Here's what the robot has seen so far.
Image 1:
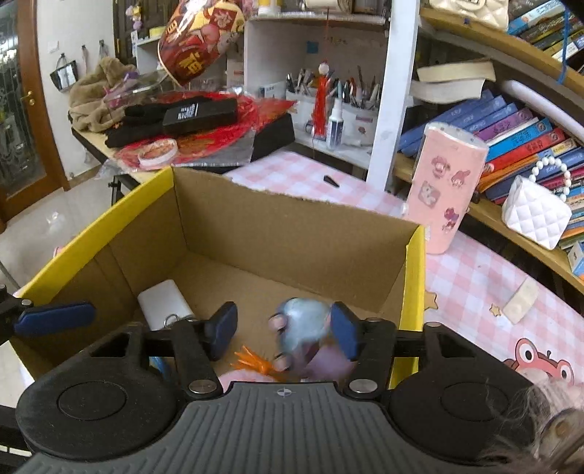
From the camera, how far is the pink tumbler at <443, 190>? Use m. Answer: 0.272 metres
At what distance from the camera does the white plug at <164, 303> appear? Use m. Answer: 0.230 metres
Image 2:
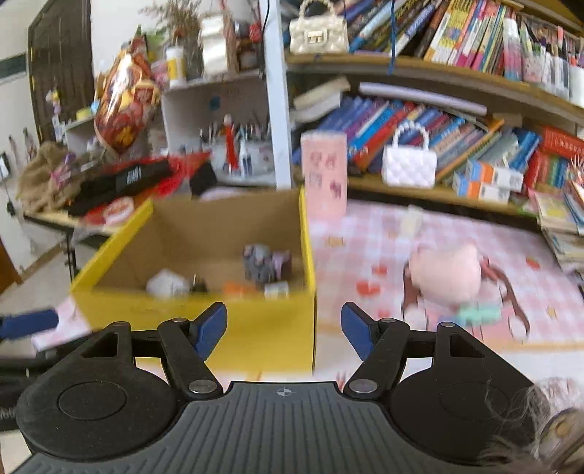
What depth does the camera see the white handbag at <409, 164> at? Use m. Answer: 0.522 metres
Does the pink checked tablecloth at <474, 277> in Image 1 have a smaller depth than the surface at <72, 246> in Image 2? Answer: Yep
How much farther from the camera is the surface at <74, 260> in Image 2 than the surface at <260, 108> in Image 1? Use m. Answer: 0.519 metres
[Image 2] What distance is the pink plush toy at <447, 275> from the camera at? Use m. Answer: 0.282 metres
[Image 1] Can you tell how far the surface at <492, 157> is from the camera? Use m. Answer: 0.345 metres
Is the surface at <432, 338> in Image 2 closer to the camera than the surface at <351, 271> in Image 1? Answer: Yep
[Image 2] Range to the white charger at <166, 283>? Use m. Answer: 0.346 metres
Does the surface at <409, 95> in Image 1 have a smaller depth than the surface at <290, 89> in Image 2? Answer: Yep
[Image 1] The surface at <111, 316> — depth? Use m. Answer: 0.208 metres
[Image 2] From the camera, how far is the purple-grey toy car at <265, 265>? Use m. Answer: 0.355 metres
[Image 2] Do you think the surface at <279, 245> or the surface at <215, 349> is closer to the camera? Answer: The surface at <215, 349>
